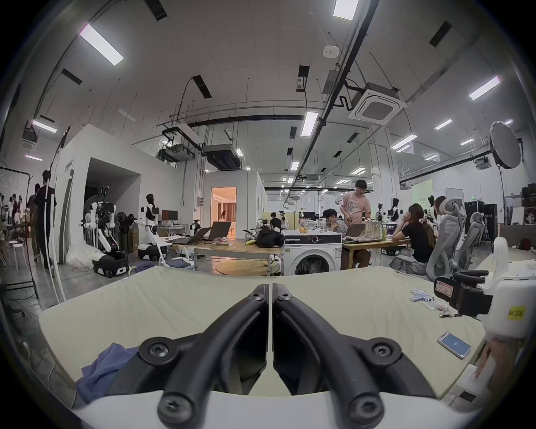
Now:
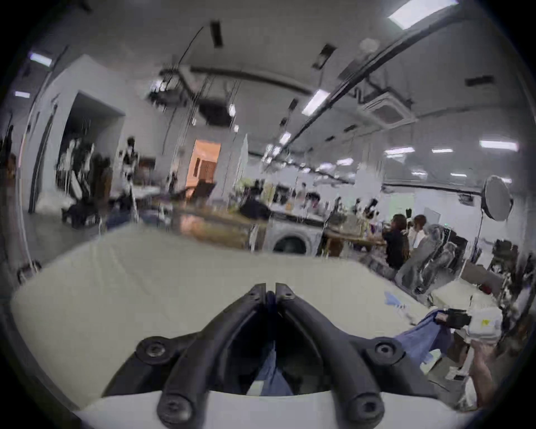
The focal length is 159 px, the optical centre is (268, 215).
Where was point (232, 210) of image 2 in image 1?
[248, 242]
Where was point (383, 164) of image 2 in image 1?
[395, 161]
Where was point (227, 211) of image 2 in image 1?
[244, 244]
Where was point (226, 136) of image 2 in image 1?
[239, 177]
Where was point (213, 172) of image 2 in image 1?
[234, 214]
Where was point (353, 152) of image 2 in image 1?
[362, 160]
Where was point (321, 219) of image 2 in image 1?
[337, 232]
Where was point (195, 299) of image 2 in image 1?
[206, 319]
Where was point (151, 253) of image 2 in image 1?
[173, 287]
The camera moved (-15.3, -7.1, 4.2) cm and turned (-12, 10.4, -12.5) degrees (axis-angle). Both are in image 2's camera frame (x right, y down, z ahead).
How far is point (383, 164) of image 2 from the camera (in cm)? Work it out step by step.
Same point in image 1: (395, 161)
Lens distortion: too large to triangulate
Depth ≈ 577.0 cm
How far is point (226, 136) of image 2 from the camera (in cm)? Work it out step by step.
Same point in image 1: (239, 177)
Lens distortion: too large to triangulate
Depth ≈ 562.4 cm
